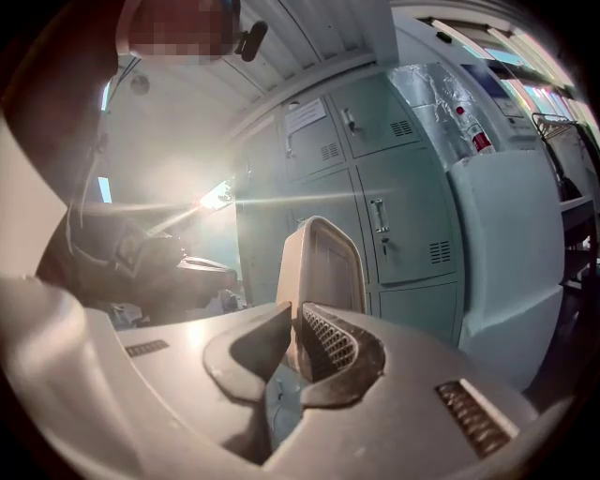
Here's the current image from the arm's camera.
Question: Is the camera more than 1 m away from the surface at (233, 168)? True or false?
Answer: True

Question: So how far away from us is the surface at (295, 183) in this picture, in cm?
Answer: The depth is 59.8 cm.

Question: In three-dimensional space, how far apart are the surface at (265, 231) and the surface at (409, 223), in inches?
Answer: That's roughly 23.4 in.

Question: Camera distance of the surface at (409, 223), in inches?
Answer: 14.9 in.

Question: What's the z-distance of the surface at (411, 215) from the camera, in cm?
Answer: 37.5 cm or so.

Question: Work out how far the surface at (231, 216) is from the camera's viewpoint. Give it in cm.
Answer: 216.5 cm, roughly.

